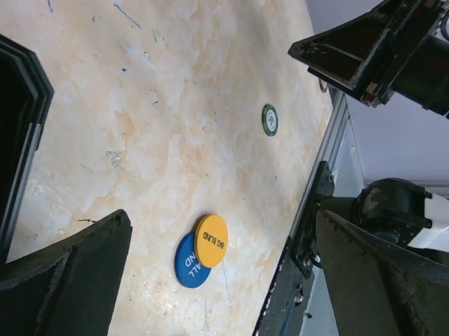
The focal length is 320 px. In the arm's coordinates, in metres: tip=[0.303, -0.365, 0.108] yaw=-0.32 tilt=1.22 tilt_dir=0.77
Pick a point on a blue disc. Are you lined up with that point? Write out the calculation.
Blue disc: at (192, 272)
Going straight down, the gripper lands at: (106, 216)
Gap right in the picture ≈ 0.086 m
Gap up in the picture ≈ -0.049 m
Picture right, in the arm's axes = (cos(yaw), sin(yaw)) = (cos(-0.32), sin(-0.32)) = (0.949, -0.315)
Picture up, in the arm's axes = (-sin(yaw), cos(yaw)) = (0.315, 0.949)
Move = gap right × picture right + gap up × picture up = 0.086 × (0.949, -0.315) + (-0.049) × (0.315, 0.949) = (0.066, -0.074) m
New position = tip + move = (0.303, -0.365) + (0.066, -0.074) = (0.369, -0.439) m
Length of the move = √(0.066² + (-0.074)²) = 0.099 m
Lined up (within 0.02 m)? 0.099 ≥ 0.02, so no
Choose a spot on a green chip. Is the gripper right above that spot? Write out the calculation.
Green chip: at (268, 117)
Going straight down, the gripper lands at: (106, 216)
Gap right in the picture ≈ 0.221 m
Gap up in the picture ≈ 0.119 m
Picture right, in the arm's axes = (cos(yaw), sin(yaw)) = (cos(-0.32), sin(-0.32)) = (0.949, -0.315)
Picture up, in the arm's axes = (-sin(yaw), cos(yaw)) = (0.315, 0.949)
Move = gap right × picture right + gap up × picture up = 0.221 × (0.949, -0.315) + 0.119 × (0.315, 0.949) = (0.247, 0.043) m
New position = tip + move = (0.303, -0.365) + (0.247, 0.043) = (0.550, -0.322) m
Length of the move = √(0.247² + 0.043²) = 0.251 m
Lined up (within 0.02 m)? 0.251 ≥ 0.02, so no
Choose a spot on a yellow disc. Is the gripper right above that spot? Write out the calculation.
Yellow disc: at (211, 232)
Going straight down, the gripper lands at: (106, 216)
Gap right in the picture ≈ 0.106 m
Gap up in the picture ≈ -0.015 m
Picture right, in the arm's axes = (cos(yaw), sin(yaw)) = (cos(-0.32), sin(-0.32)) = (0.949, -0.315)
Picture up, in the arm's axes = (-sin(yaw), cos(yaw)) = (0.315, 0.949)
Move = gap right × picture right + gap up × picture up = 0.106 × (0.949, -0.315) + (-0.015) × (0.315, 0.949) = (0.096, -0.048) m
New position = tip + move = (0.303, -0.365) + (0.096, -0.048) = (0.399, -0.413) m
Length of the move = √(0.096² + (-0.048)²) = 0.107 m
Lined up (within 0.02 m)? 0.107 ≥ 0.02, so no
